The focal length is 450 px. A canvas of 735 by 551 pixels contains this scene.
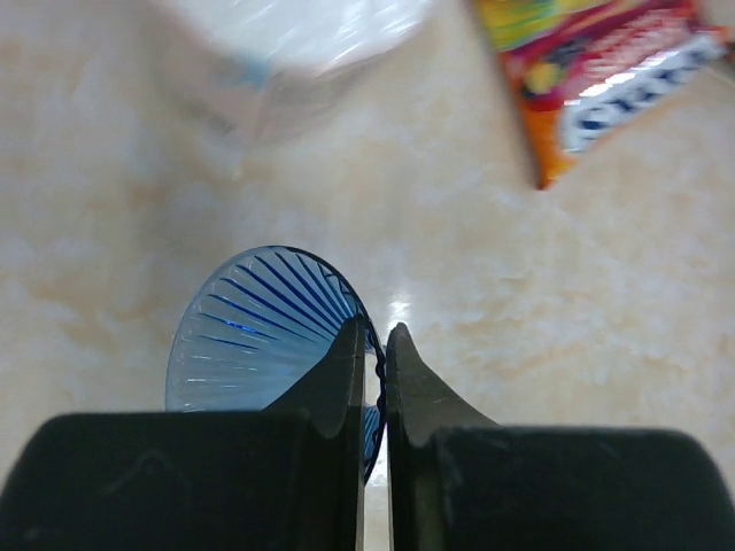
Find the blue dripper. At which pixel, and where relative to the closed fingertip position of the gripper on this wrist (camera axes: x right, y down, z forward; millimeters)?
(260, 334), offset (-45, 4, 26)

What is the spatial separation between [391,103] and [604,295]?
20.7cm

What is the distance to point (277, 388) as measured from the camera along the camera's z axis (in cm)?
17.8

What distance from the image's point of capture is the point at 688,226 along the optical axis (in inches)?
13.97

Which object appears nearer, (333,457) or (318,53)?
(333,457)

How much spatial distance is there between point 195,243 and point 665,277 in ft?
1.122

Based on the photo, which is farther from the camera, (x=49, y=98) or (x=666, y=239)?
(x=666, y=239)

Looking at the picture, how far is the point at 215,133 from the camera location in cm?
22.6

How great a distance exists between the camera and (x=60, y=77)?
210 millimetres

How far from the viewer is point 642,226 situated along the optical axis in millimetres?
338

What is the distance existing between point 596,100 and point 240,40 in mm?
208

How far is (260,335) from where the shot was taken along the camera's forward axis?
0.576 feet

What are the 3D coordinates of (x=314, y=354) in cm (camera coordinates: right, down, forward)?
(-2.3, 3.1, 17.7)

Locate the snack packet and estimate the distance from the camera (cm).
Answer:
(597, 69), 24.8 cm

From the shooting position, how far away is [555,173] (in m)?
0.281

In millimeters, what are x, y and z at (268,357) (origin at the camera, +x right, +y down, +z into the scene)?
(-41, 32, 177)

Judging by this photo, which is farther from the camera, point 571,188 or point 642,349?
point 642,349

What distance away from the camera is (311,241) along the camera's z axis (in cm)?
25.4

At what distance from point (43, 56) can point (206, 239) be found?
110 millimetres
